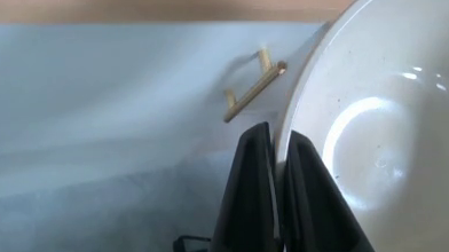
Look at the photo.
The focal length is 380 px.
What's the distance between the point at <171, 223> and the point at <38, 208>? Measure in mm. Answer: Roughly 295 mm.
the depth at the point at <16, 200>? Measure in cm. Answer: Roughly 81.9 cm.
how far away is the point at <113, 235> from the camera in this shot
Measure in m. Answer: Roughly 0.863 m.
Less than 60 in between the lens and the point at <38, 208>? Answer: Yes.
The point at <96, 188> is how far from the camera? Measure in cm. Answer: Roughly 88.2 cm.
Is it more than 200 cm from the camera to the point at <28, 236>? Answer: No.
